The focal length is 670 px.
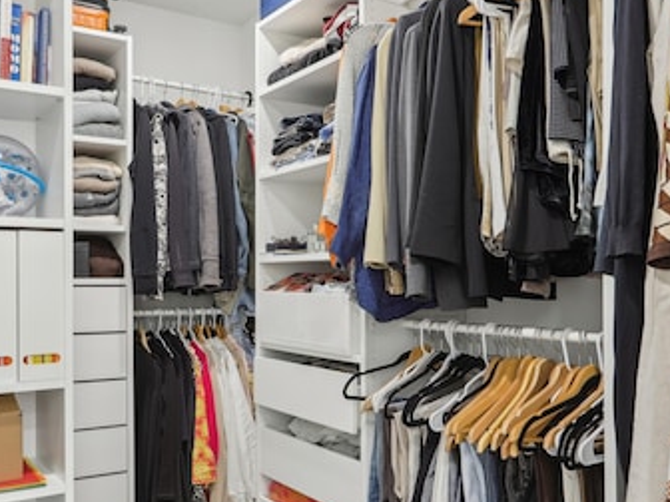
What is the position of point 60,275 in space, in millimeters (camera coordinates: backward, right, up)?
(-1554, -667, -60)

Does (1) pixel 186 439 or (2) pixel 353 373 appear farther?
(1) pixel 186 439

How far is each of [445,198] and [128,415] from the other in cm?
153

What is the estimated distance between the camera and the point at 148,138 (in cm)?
253

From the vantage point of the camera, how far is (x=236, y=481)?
2.50 m

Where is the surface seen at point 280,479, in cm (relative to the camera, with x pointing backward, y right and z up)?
(-223, -19, -77)

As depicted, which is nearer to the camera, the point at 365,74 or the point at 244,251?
the point at 365,74

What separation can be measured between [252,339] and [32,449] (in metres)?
1.24

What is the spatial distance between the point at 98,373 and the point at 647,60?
1.96m

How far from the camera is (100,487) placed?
2.34 metres

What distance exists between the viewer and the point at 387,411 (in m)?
1.84

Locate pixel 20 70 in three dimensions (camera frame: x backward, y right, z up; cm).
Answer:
(-163, -80, 46)

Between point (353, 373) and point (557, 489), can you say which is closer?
point (557, 489)

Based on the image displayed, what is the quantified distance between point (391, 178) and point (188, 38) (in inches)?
79.6

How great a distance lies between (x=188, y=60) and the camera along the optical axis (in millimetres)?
3299

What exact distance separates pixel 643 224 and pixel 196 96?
249 cm

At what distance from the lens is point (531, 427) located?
1.52m

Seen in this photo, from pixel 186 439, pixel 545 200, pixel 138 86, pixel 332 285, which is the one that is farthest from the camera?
pixel 138 86

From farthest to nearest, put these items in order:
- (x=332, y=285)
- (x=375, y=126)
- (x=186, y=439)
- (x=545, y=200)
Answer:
(x=186, y=439) → (x=332, y=285) → (x=375, y=126) → (x=545, y=200)

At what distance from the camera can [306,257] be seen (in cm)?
219

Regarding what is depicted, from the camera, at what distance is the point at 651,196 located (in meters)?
1.14

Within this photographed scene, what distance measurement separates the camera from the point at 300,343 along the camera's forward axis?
2147 mm

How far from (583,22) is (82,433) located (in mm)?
1979
